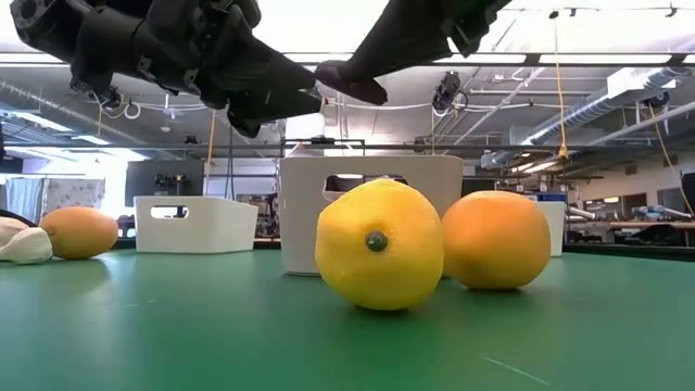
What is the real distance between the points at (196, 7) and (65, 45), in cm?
17.9
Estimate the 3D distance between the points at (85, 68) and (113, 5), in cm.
6.4
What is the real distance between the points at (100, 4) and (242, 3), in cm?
12.3
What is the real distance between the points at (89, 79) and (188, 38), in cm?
13.0
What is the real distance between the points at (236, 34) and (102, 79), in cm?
15.6
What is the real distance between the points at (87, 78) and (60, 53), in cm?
4.3
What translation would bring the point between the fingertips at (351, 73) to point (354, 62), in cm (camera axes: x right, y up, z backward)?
0.2, 0.5, 1.0
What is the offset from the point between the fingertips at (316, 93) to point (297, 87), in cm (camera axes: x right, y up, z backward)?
-1.4, -0.2, 2.4
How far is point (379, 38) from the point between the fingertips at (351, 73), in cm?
3.6
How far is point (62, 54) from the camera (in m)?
0.328
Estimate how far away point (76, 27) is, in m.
0.318
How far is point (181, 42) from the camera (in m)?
0.227
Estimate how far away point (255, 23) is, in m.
0.349
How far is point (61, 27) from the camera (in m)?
0.312
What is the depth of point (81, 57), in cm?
30.8
